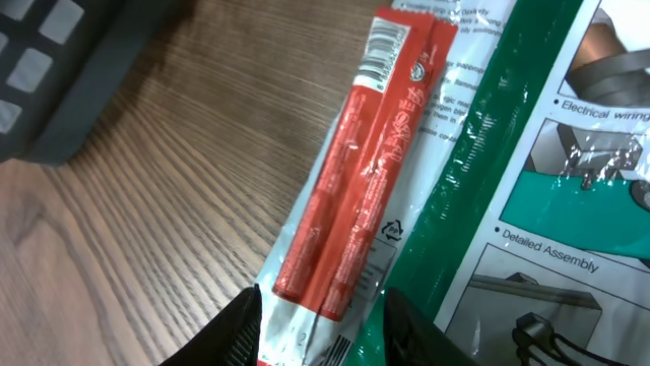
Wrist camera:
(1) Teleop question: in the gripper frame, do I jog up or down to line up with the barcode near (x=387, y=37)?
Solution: Up.
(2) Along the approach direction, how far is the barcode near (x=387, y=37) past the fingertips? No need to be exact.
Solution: Roughly 7 cm.
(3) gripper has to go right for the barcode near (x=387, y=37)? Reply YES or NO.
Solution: YES
